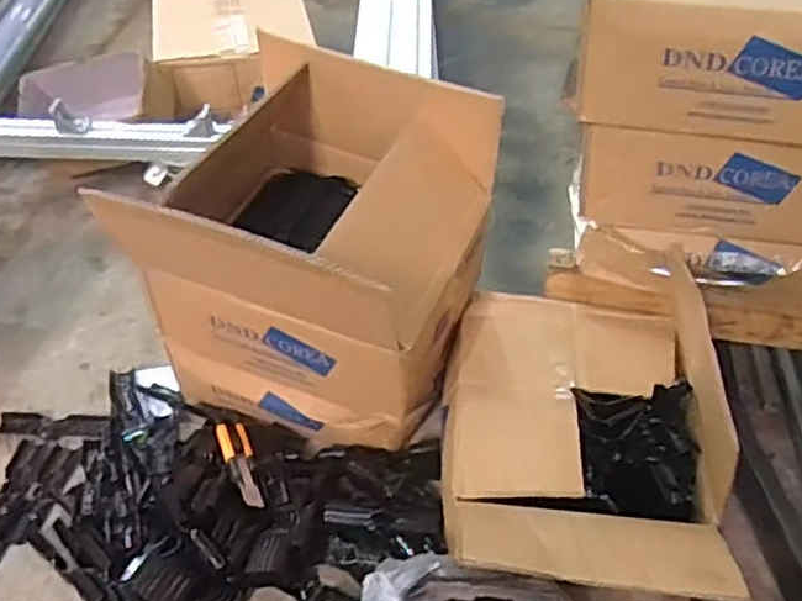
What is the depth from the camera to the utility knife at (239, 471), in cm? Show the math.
Edges: (228, 423), (253, 508)
Physical size across the view ≈ 10.3 cm
Size in pixels = sqrt((253 - 228)^2 + (508 - 423)^2) = 89 px
Focal length ≈ 790 px
Distance = focal length * physical size / size in pixels = 790 * 10.3 / 89 = 91.4 cm
